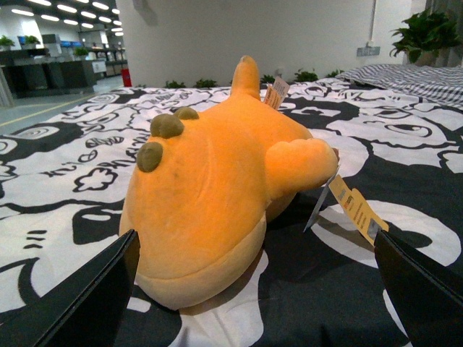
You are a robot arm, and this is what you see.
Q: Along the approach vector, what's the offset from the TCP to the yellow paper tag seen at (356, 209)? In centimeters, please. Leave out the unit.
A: 12.7
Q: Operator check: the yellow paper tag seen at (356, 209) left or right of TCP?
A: right
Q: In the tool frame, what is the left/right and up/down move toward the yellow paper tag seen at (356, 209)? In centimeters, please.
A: 10.1 to the right, 8.1 down
